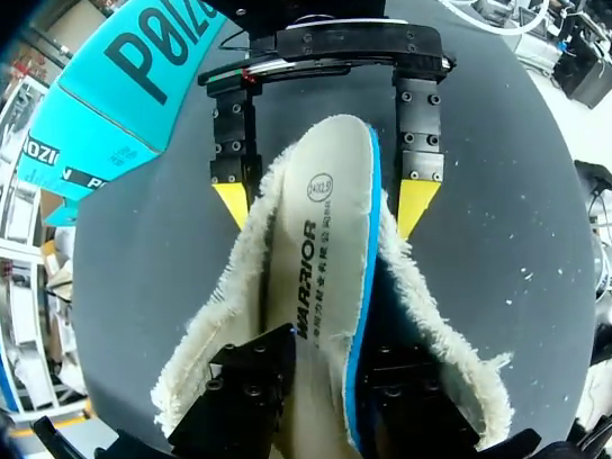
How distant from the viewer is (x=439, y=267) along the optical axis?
0.13 meters

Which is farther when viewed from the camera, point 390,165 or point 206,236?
point 206,236

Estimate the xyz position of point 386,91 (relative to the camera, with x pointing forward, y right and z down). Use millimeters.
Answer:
(164, 63, -114)

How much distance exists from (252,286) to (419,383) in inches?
2.92

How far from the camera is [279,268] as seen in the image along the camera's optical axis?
4.24 inches

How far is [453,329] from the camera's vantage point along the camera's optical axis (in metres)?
0.12

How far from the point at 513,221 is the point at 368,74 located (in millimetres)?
167

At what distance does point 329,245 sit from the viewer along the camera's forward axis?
3.74 inches

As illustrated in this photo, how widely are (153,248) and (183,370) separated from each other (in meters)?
0.16

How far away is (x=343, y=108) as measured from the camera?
168 millimetres

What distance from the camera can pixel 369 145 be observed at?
0.280ft

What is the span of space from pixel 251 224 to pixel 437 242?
0.11m

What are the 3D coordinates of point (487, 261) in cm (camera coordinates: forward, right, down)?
(12.0, 11.7, 1.9)

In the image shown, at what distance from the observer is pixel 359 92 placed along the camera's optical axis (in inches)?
6.64

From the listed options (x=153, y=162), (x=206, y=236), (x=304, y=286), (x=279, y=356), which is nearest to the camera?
(x=279, y=356)

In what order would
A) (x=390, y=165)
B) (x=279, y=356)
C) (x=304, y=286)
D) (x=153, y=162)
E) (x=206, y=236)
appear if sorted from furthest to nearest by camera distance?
(x=153, y=162) → (x=206, y=236) → (x=390, y=165) → (x=304, y=286) → (x=279, y=356)

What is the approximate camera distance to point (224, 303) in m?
0.08

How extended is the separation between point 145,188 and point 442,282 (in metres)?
0.28

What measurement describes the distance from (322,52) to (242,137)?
0.193 ft

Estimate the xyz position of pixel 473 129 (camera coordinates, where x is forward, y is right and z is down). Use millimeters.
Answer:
(140, 128, -81)

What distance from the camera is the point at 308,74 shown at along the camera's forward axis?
0.379 feet

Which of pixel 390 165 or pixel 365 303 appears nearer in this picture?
pixel 365 303

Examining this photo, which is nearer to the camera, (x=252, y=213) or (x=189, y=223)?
(x=252, y=213)
